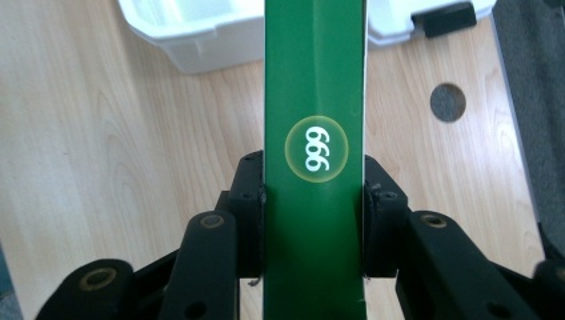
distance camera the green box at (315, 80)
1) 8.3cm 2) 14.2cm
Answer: 1
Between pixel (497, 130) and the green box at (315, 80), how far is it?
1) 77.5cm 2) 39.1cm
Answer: 2
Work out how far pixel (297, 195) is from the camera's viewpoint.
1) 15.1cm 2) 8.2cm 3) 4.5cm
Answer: 2
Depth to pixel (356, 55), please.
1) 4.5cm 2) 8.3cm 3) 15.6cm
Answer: 2
